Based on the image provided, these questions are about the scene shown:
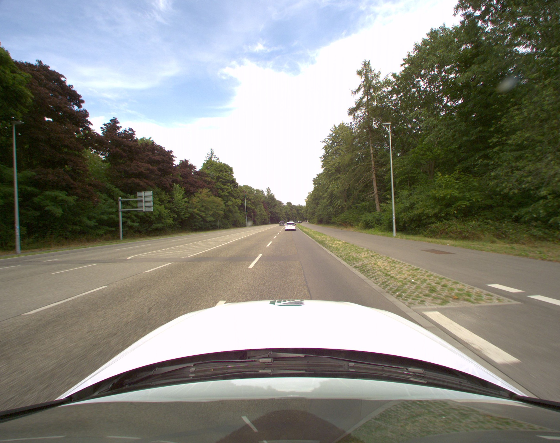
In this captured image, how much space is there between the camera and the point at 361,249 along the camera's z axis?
33.8ft

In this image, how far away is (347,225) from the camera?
31842mm

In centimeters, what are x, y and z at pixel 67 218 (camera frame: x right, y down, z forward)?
(-1938, -17, 1872)

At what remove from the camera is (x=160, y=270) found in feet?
22.5

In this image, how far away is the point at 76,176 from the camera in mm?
17884

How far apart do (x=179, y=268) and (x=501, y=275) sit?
30.1ft

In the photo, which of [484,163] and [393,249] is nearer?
[393,249]

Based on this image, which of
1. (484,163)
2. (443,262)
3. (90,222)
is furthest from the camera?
(90,222)

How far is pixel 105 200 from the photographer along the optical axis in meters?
23.6

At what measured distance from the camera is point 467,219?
1243 centimetres

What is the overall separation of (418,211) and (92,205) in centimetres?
3069

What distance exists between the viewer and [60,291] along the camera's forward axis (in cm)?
486

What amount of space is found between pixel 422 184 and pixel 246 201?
67090mm

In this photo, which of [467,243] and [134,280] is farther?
[467,243]

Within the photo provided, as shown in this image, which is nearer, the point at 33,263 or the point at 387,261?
the point at 387,261

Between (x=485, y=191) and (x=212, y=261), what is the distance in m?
15.5

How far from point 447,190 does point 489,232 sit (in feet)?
10.1

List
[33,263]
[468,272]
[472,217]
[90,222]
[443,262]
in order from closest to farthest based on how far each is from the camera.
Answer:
[468,272]
[443,262]
[33,263]
[472,217]
[90,222]

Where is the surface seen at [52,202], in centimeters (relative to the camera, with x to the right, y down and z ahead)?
(-1826, -135, 1651)

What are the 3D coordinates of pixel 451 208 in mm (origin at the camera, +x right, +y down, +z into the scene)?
(10148, -708, 12710)

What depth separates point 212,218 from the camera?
137 ft

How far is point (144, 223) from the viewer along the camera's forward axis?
2866cm

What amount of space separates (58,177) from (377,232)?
27.0 metres
